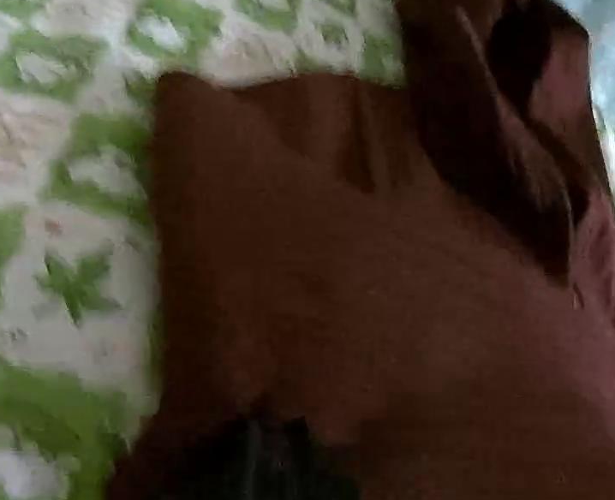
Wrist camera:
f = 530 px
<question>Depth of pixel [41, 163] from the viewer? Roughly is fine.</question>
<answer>6 inches</answer>
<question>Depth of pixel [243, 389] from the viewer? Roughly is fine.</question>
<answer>5 inches</answer>
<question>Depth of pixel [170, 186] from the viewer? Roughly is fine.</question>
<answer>7 inches</answer>
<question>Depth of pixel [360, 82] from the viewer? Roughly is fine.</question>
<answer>11 inches</answer>
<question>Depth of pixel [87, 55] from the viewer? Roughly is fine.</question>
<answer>8 inches</answer>
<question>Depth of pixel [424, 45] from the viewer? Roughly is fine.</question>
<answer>12 inches</answer>
